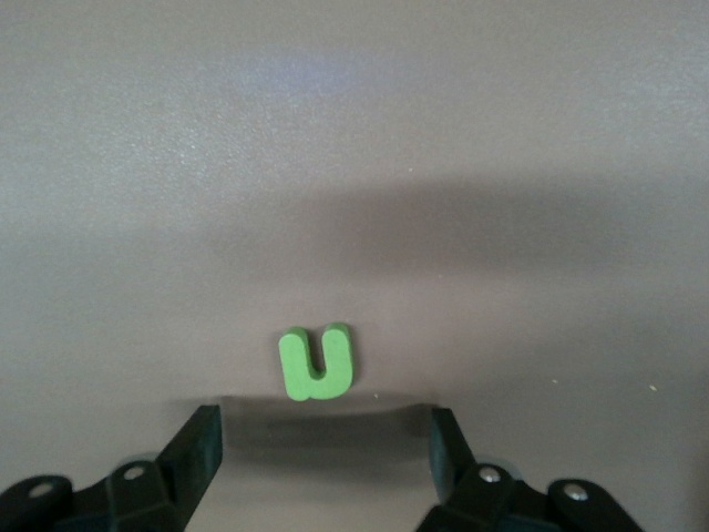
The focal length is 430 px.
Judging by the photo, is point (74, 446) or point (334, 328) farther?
point (74, 446)

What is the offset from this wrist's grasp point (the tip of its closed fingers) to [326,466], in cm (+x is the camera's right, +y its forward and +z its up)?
(-0.1, -0.4, -1.4)

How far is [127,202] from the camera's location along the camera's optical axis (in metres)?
0.145

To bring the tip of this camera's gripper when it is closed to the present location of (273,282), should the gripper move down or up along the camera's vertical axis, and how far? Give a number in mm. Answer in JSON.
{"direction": "up", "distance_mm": 55}

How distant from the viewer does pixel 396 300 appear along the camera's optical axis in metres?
0.146

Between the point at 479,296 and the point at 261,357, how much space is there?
0.258 ft

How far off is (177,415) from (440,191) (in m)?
0.125

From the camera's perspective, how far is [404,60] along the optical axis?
5.18 inches

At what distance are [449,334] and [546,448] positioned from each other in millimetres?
56

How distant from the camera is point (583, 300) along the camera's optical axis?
5.62 inches

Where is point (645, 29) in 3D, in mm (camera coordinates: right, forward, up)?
(86, 127, 71)

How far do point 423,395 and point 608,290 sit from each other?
0.235 feet

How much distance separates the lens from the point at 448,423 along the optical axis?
137mm

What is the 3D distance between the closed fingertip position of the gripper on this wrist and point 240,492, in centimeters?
4.3

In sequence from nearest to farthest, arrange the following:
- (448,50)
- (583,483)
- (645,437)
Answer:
(583,483)
(448,50)
(645,437)

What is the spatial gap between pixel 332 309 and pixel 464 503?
0.072 metres

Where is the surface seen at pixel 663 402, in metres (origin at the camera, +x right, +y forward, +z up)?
(0.107, 0.148, -0.047)

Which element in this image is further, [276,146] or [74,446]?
[74,446]

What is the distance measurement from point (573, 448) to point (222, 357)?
0.130 m

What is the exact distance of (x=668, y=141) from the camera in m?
0.132

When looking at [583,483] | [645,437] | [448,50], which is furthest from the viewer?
[645,437]

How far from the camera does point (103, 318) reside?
0.153 metres

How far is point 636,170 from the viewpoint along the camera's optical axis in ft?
0.440

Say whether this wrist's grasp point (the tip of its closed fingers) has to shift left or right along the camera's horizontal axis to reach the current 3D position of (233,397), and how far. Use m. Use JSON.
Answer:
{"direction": "left", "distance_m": 0.035}

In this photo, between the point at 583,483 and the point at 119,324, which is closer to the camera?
the point at 583,483

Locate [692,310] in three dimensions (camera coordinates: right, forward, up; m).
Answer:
(0.112, 0.141, -0.014)

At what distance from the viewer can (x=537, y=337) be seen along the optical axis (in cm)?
14.6
